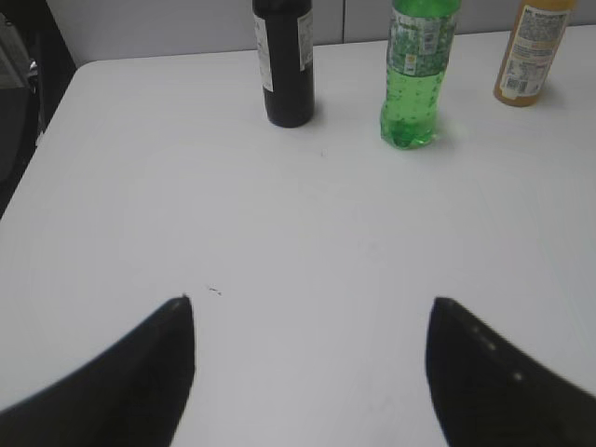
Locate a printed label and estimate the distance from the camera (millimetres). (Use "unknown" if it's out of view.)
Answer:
(416,45), 402 mm
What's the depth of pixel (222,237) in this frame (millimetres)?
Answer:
About 410 mm.
